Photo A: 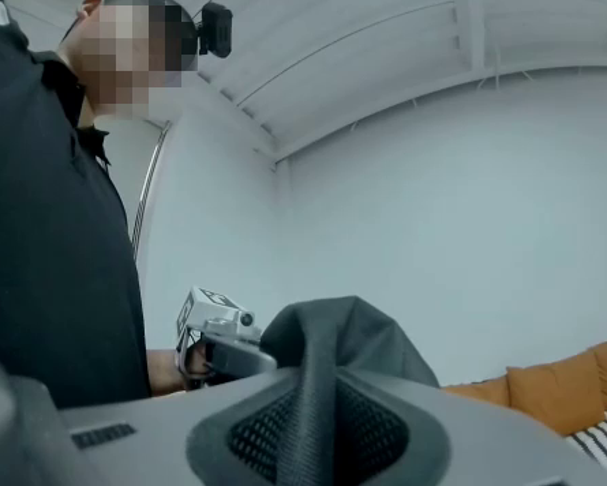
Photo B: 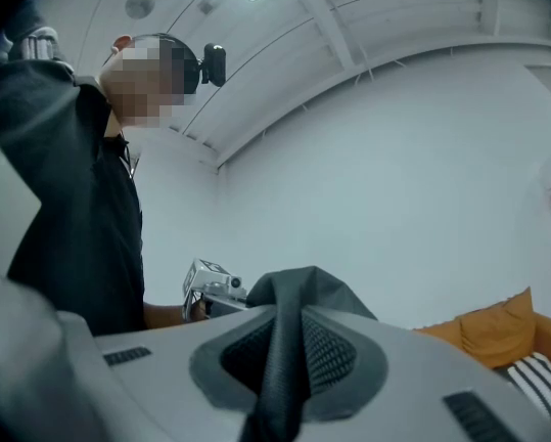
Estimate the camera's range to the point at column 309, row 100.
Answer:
About 1.302 metres
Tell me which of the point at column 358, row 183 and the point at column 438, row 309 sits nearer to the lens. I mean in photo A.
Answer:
The point at column 438, row 309
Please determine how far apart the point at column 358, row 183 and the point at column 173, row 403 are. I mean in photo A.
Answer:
About 1.501 metres
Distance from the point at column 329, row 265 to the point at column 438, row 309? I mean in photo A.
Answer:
About 0.736 metres
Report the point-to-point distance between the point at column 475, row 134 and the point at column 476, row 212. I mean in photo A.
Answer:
About 0.575 metres
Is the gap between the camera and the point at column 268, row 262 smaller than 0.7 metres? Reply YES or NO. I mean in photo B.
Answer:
NO
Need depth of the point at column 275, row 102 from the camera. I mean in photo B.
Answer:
About 1.293 metres
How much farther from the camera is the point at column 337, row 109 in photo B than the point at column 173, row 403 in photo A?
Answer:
1.040 metres
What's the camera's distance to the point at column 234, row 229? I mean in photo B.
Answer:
About 1.547 metres
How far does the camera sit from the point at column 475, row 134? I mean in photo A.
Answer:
About 1.035 metres
